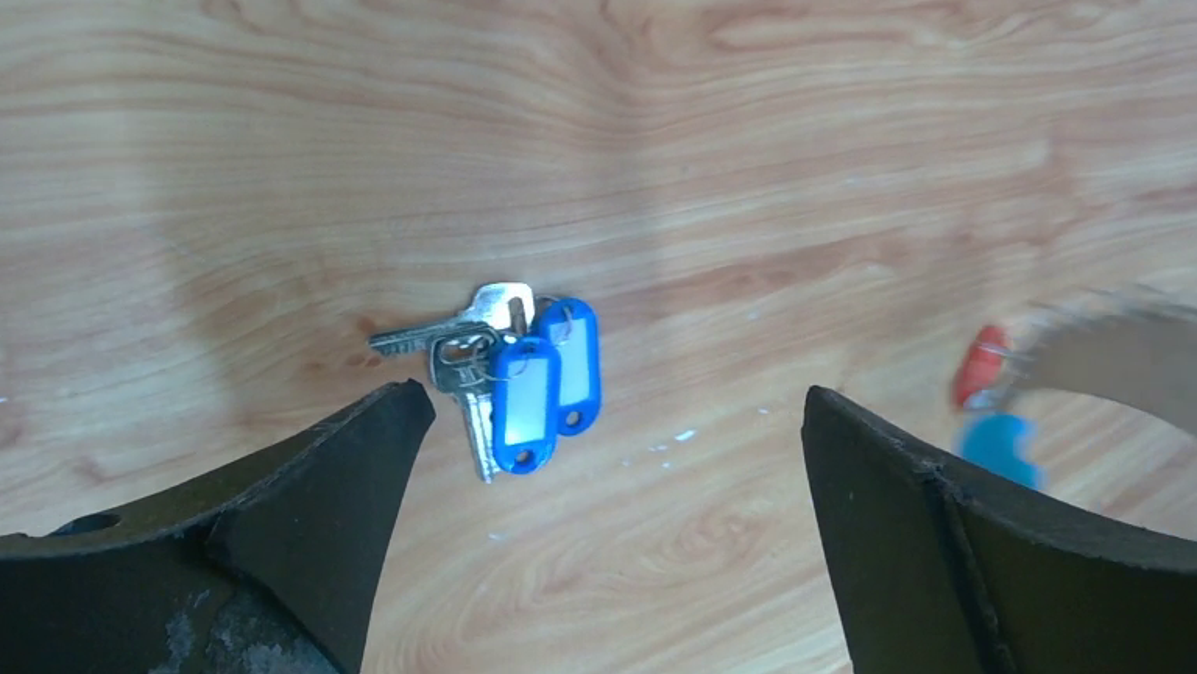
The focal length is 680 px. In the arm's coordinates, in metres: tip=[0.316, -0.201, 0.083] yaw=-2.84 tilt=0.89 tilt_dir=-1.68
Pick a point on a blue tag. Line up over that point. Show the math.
Blue tag: at (566, 323)
Spot straight below the gripper: (504, 355)
Gap right in the image ≈ 0.022 m
Gap up in the image ≈ 0.010 m
Image right, in the arm's axes = (cos(yaw), sin(yaw)) = (cos(-2.84), sin(-2.84)) = (-0.955, -0.297)
Image up, in the arm's axes = (-sin(yaw), cos(yaw)) = (0.297, -0.955)
Move = gap right · image right + gap up · image up = 0.022 · (-0.955, -0.297) + 0.010 · (0.297, -0.955) = (-0.018, -0.016) m
New position = tip + move = (0.316, -0.201) + (-0.018, -0.016) = (0.298, -0.217) m
Distance to move = √((-0.018)² + (-0.016)²) = 0.024 m
Lined up before the move (within 0.02 m)? 0.024 ≥ 0.02, so no
